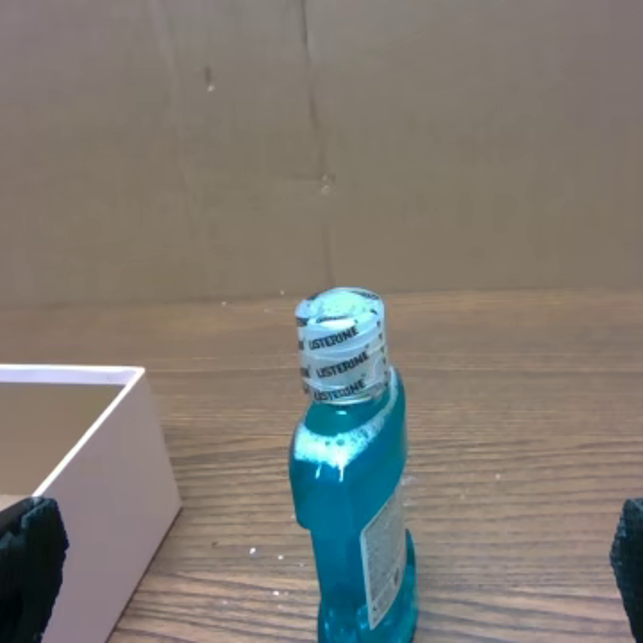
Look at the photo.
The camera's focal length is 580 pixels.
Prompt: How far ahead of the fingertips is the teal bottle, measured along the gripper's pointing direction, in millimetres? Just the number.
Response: 89

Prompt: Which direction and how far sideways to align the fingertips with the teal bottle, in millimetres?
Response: right: 6

